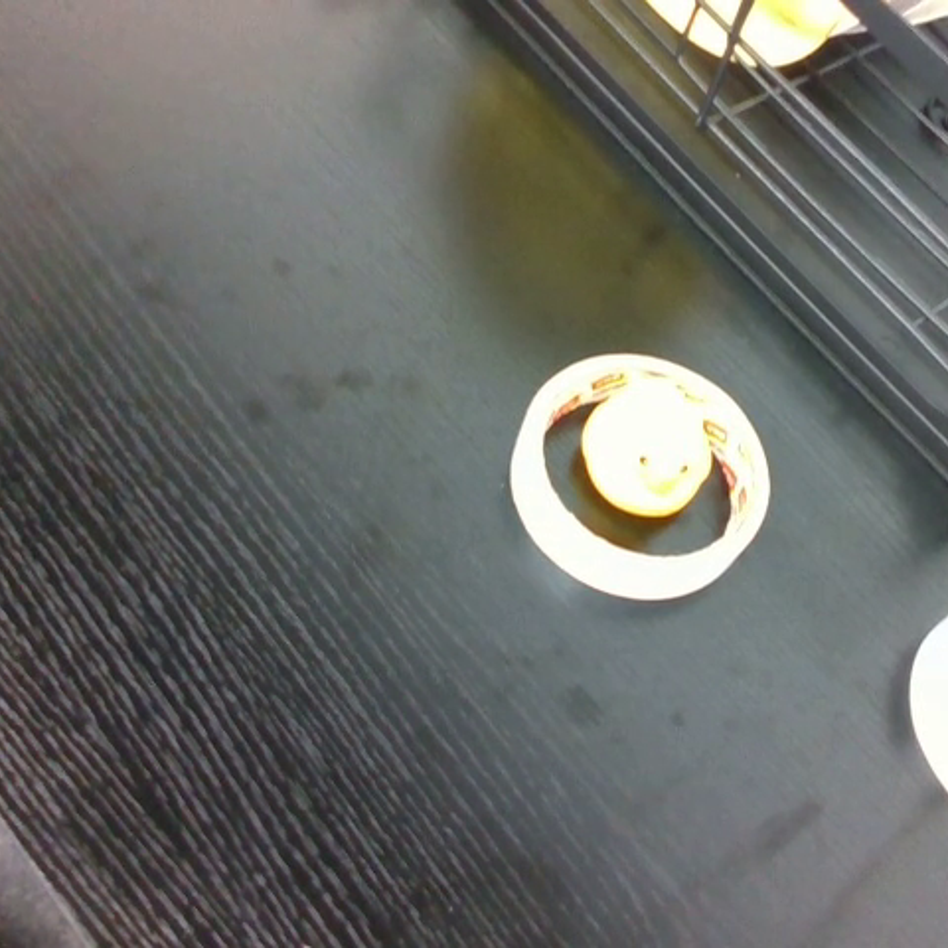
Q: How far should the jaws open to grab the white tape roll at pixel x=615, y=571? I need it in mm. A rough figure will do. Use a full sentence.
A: The white tape roll at pixel x=615, y=571 is roughly 93 millimetres across.
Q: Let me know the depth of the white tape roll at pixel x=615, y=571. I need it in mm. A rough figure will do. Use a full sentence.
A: The distance between the lens and the white tape roll at pixel x=615, y=571 is 421 millimetres.
